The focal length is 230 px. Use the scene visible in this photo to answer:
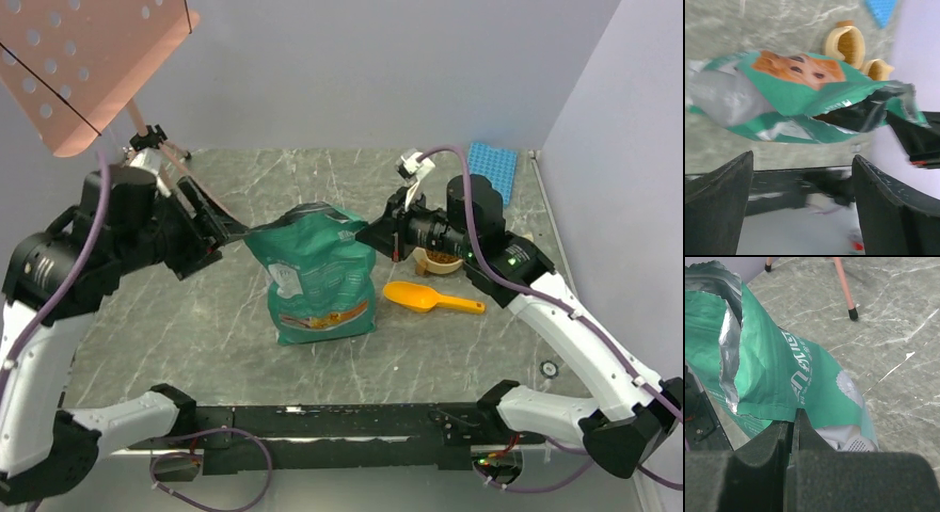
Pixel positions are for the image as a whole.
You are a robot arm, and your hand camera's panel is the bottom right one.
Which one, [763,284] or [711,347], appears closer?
[711,347]

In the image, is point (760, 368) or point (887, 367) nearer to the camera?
point (760, 368)

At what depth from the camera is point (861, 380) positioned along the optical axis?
1.585ft

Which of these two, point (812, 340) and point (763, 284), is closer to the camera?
point (812, 340)

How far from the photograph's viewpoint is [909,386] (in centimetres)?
45.2

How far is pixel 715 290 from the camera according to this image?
14.1 centimetres

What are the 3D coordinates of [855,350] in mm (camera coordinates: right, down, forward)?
(94, -75, 513)

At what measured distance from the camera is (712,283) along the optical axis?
0.458 ft

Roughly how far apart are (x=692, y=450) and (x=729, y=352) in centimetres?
49.6

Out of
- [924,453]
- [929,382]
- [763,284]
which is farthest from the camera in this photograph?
[763,284]

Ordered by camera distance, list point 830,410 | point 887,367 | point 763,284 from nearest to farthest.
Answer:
point 830,410
point 887,367
point 763,284

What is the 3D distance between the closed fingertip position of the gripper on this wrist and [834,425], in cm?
5.0

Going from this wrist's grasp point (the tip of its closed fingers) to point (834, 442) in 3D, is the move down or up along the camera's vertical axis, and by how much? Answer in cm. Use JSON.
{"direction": "down", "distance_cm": 2.8}

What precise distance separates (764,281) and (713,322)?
1.986 ft

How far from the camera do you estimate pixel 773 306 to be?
634mm

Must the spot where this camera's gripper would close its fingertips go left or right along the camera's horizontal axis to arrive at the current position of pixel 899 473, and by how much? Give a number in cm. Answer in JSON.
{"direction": "right", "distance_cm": 2.4}

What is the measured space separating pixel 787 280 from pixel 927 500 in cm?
70.6

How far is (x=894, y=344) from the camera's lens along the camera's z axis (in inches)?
19.46

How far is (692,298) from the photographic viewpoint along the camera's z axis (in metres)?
0.14

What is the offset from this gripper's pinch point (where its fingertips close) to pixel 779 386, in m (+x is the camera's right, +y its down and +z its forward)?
(-0.005, -0.017, -0.030)

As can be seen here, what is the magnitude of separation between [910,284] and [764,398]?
550 millimetres

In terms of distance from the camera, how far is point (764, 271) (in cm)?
70.0

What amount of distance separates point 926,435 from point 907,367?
13.6cm

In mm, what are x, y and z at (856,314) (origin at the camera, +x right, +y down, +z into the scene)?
(101, -161, 533)

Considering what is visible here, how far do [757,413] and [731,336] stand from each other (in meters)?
0.04

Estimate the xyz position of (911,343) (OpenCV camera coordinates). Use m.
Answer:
(0.205, -0.084, 0.485)

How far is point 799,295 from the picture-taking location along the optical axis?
623 mm
